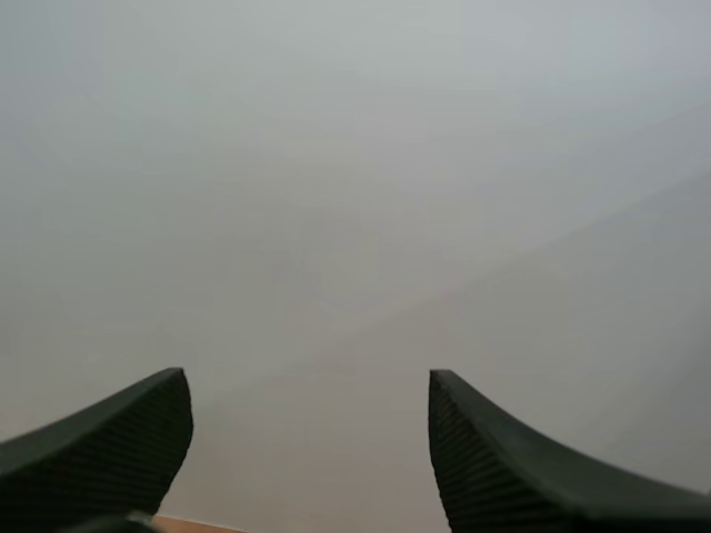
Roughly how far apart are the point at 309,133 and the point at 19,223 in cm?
30.6

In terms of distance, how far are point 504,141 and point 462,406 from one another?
1.050ft

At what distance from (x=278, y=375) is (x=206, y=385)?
3.36 inches

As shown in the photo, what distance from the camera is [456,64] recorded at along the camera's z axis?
340 millimetres

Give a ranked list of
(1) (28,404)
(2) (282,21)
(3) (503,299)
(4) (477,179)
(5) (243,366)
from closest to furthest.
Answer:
(2) (282,21)
(4) (477,179)
(3) (503,299)
(5) (243,366)
(1) (28,404)

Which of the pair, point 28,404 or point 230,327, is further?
point 28,404

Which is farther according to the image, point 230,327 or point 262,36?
point 230,327

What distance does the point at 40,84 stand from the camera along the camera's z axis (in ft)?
1.208

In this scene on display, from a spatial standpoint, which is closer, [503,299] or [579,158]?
[579,158]

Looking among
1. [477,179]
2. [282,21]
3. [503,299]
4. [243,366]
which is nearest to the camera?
[282,21]

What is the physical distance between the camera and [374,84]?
1.147 feet

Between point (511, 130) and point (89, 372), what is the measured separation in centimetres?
50.8

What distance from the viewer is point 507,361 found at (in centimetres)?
44.2

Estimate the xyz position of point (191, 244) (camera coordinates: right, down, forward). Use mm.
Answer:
(-162, -25, 417)

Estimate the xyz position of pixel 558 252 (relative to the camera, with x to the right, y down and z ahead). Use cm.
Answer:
(18.5, -1.7, 39.6)

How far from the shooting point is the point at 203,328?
45.2cm

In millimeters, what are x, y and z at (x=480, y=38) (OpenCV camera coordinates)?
(95, -180, 331)

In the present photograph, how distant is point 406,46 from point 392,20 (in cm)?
2.1

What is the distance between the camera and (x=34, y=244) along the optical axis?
1.407ft

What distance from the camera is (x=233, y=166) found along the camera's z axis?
15.13 inches

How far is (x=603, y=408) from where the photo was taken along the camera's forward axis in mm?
455

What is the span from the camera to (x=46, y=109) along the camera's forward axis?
376 millimetres

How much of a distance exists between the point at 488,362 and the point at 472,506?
15.08 inches
